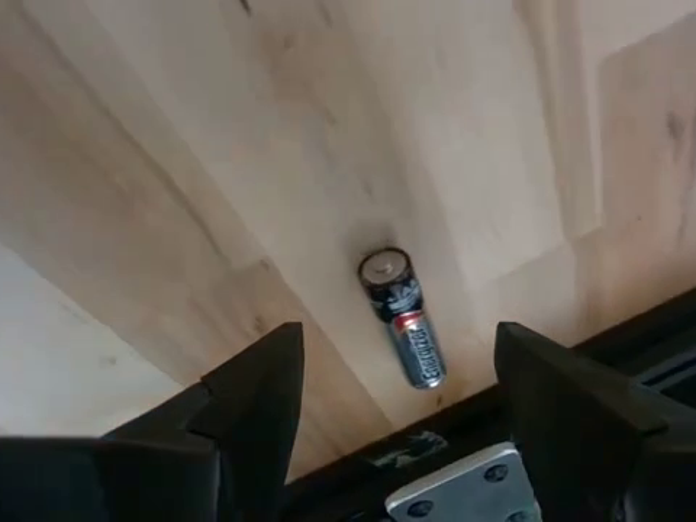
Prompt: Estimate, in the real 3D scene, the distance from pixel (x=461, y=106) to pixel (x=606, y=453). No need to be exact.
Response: Straight line: 7 centimetres.

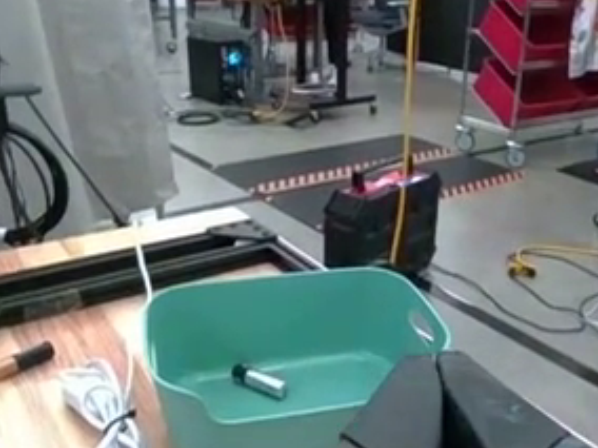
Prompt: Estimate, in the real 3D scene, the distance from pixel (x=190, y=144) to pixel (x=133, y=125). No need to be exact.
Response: Straight line: 189 centimetres.

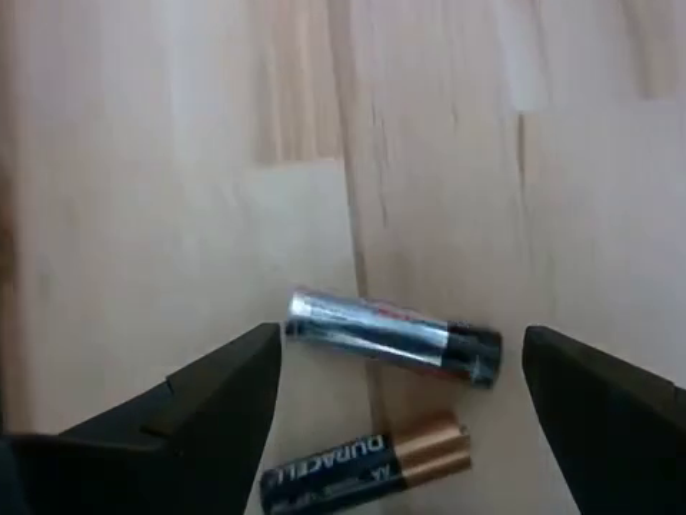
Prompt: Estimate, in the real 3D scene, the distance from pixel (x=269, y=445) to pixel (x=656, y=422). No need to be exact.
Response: Straight line: 9 centimetres.

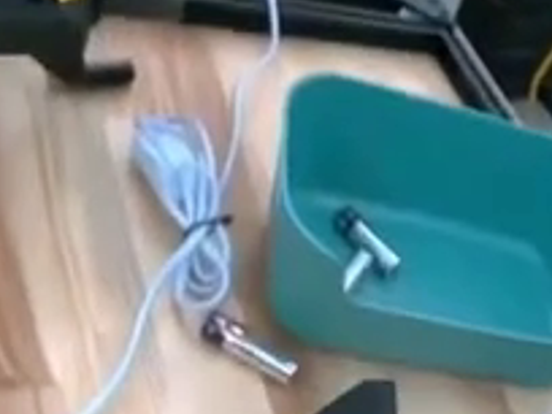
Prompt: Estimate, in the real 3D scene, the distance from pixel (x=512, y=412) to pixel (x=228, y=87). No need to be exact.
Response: Straight line: 28 centimetres.

